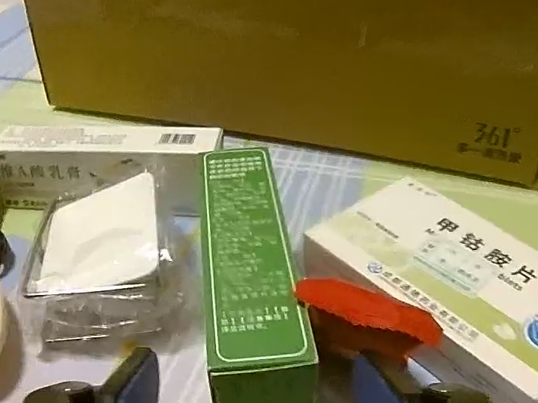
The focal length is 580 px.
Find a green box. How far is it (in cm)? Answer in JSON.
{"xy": [257, 331], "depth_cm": 15.8}
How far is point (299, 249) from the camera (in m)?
0.27
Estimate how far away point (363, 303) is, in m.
0.17
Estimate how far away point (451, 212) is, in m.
0.24
